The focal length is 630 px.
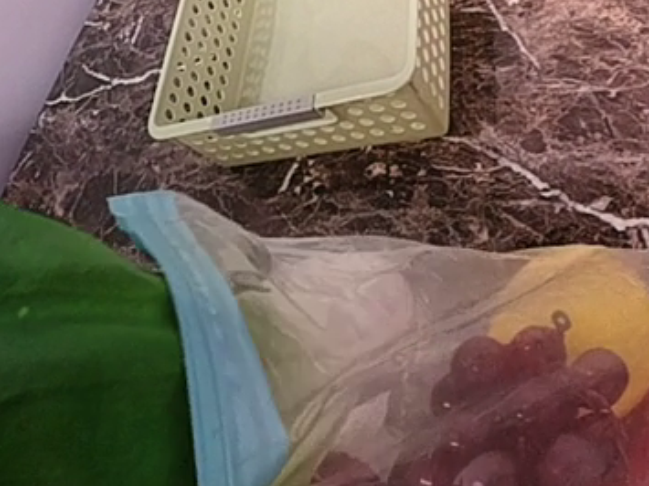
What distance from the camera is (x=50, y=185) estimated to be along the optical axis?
636mm

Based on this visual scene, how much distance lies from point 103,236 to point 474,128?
0.35 m

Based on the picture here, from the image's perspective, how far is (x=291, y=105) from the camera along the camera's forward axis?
1.223ft

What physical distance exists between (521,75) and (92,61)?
509 millimetres

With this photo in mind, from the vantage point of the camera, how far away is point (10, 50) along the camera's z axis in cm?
70.2

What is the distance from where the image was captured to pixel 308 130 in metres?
0.42

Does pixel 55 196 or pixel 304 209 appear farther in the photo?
pixel 55 196

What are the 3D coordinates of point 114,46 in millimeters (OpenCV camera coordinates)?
(-237, -229, 669)

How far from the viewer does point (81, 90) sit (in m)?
0.67

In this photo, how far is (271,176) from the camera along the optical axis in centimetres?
47.7

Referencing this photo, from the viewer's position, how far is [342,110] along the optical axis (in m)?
0.39

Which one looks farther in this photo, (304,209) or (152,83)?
(152,83)

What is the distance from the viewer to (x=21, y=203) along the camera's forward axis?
2.149 feet

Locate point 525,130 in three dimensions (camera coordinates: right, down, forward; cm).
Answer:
(13.0, -7.0, 38.4)

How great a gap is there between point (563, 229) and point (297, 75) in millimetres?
248

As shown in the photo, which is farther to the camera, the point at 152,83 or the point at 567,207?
the point at 152,83

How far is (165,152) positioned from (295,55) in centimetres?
15.0
